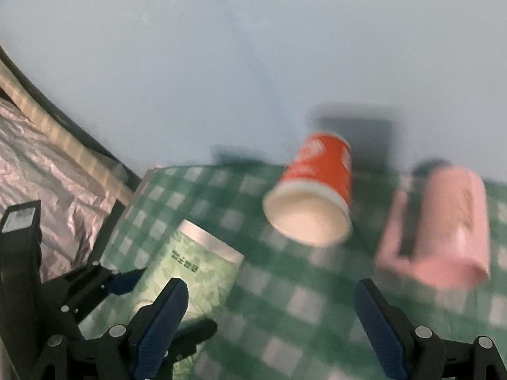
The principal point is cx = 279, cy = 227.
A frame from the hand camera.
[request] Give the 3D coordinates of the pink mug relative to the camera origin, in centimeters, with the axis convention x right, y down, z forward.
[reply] (12.6, 2.7, 13.7)
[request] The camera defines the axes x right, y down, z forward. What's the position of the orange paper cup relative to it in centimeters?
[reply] (3.3, -1.2, 22.1)
